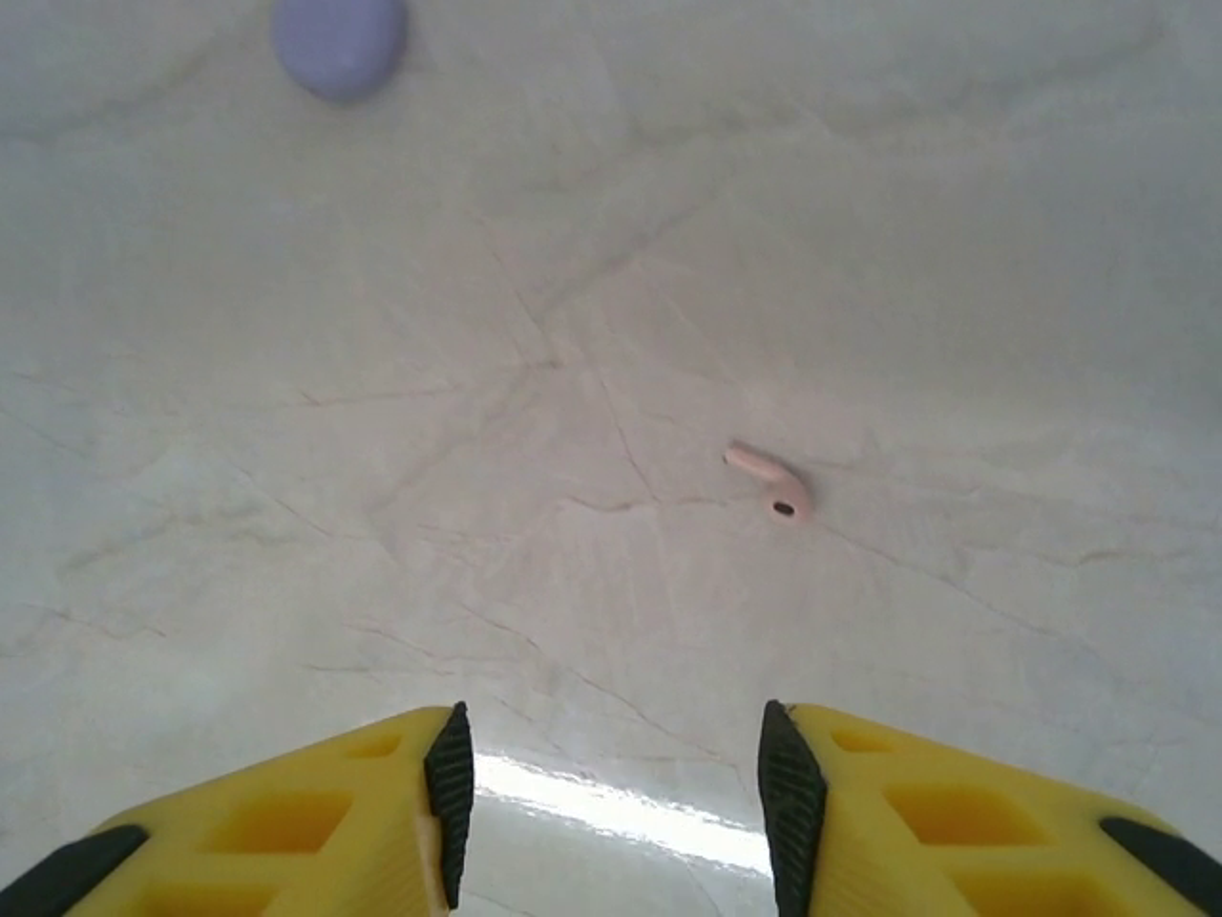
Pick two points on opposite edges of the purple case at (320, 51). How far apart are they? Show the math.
Real size ≈ 4.7 cm
Opposite edges: (275, 51), (403, 51)
Size in pixels = 403 − 275 = 128 px
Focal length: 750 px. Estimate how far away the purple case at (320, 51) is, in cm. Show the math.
Distance from the camera = focal length × real size ÷ size in pixels = 750 × 4.7 ÷ 128 = 27.5 cm
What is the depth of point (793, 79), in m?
0.239
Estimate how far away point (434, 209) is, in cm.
27.2
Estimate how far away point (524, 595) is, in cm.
25.7
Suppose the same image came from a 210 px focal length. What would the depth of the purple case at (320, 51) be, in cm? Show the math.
Distance from the camera = focal length × real size ÷ size in pixels = 210 × 4.7 ÷ 128 = 7.7 cm
